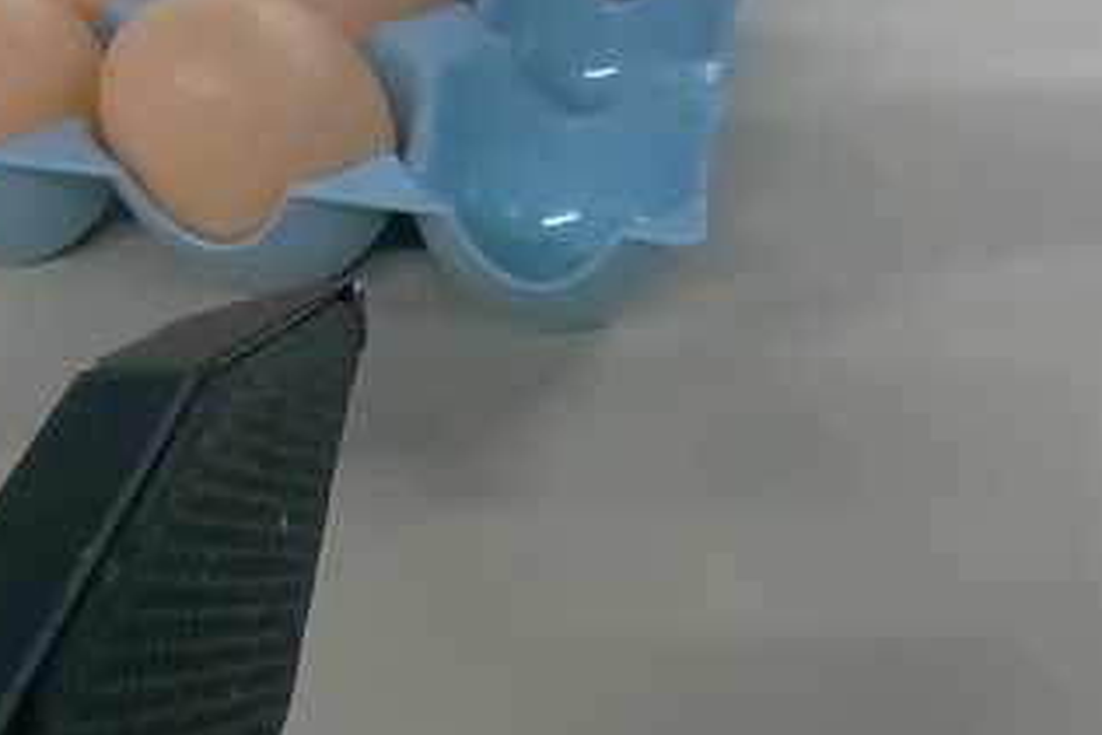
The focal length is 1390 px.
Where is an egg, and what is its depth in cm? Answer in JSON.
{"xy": [239, 103], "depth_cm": 19.6}
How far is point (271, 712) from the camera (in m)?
0.085
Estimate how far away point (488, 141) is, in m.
0.223
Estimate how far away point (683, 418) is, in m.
0.214
